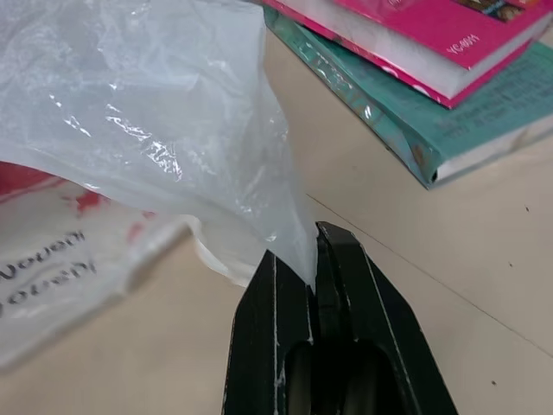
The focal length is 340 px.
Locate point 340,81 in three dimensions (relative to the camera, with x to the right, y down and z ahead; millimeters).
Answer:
(53, -97, 262)

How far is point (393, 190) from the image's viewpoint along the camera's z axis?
219 millimetres

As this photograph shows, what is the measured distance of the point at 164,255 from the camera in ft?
0.60

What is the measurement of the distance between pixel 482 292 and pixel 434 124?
0.346 feet

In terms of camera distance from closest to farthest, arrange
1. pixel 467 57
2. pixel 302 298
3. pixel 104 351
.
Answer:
pixel 302 298 → pixel 104 351 → pixel 467 57

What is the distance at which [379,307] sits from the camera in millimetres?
62

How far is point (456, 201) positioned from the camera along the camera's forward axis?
8.45 inches

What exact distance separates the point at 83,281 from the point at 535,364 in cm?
22.2

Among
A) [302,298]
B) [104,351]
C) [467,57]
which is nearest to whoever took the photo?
[302,298]

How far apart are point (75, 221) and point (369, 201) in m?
0.17

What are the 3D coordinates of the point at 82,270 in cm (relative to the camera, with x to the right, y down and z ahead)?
(-9.8, 3.3, 17.5)

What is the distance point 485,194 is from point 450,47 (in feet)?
0.32

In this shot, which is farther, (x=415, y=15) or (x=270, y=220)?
(x=415, y=15)

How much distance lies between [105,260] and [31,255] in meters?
0.04

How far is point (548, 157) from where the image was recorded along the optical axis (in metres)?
0.24

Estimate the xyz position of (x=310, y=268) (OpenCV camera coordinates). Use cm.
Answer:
(0.8, 1.3, 7.0)

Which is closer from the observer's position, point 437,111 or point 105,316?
point 105,316

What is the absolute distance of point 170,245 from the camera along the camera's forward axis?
0.19 m

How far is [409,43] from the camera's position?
0.22m

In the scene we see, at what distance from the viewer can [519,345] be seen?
0.16 meters

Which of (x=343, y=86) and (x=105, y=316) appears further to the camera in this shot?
(x=343, y=86)

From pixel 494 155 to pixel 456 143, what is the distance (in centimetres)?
4.3

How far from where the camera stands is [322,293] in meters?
0.07
